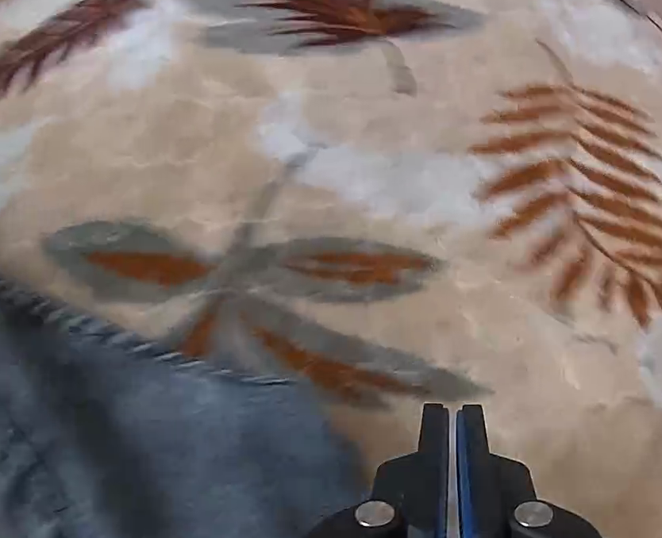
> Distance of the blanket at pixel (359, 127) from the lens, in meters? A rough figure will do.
0.21 meters.
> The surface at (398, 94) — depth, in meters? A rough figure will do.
0.23 meters.
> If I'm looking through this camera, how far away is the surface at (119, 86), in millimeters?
215 millimeters.
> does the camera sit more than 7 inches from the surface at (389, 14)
Yes.
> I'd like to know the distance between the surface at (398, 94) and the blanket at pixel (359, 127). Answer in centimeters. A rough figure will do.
3 centimeters.
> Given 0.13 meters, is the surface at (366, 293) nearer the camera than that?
No.
